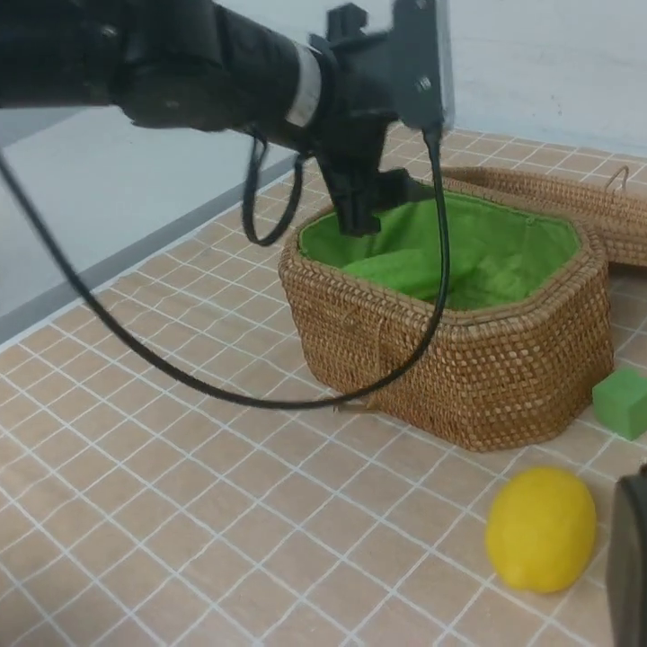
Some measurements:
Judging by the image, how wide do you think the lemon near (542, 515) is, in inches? Close to 2.6 in.
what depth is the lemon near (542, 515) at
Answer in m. 0.494 m or so.
